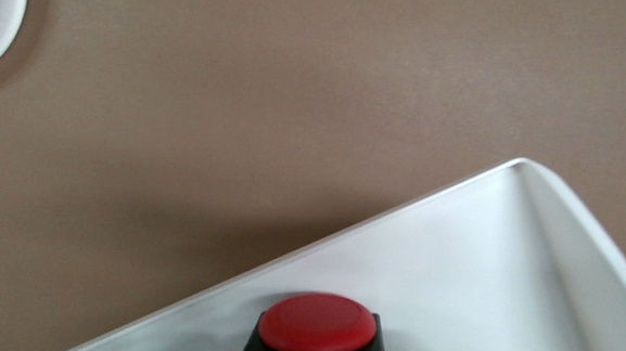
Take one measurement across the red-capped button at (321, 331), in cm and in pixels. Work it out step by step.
Physical size: about 3.8 cm
Edges: (259, 331), (375, 331)
Apparent size = 375 - 259 = 116 px
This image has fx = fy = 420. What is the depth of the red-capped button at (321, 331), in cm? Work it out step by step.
Depth = focal length * physical size / apparent size = 420 * 3.8 / 116 = 13.8 cm
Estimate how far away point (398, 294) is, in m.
0.158
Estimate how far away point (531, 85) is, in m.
0.307
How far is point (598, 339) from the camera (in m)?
0.160
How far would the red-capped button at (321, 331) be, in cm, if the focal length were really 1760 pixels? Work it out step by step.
Depth = focal length * physical size / apparent size = 1760 * 3.8 / 116 = 57.7 cm
